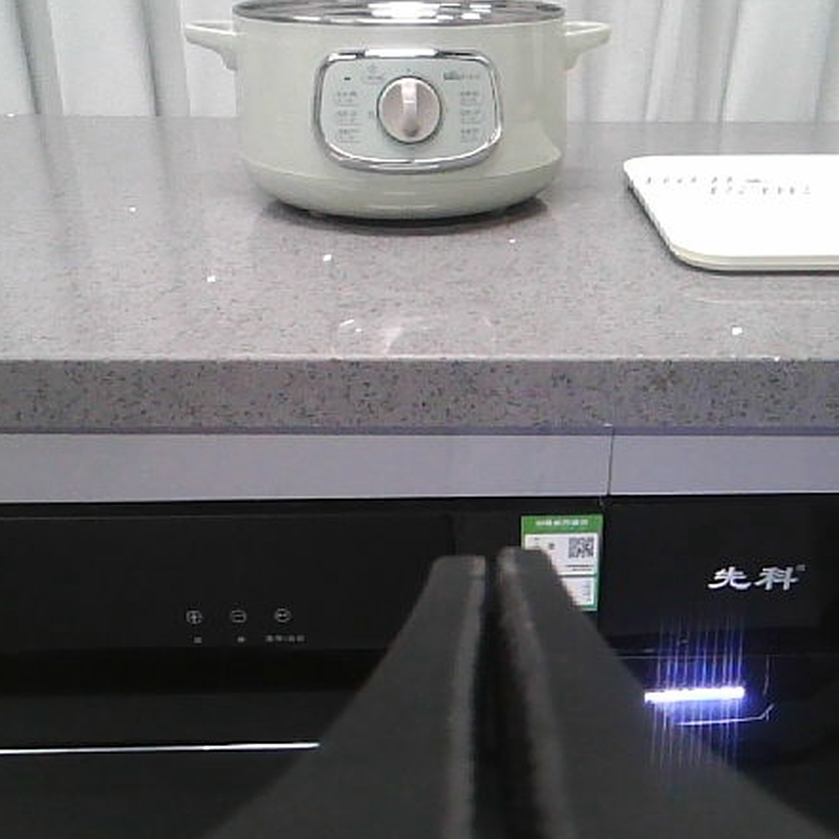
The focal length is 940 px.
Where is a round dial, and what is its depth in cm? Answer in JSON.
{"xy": [411, 109], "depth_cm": 58.5}
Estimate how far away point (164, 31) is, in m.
1.00
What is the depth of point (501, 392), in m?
0.47
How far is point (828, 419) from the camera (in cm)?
47.3
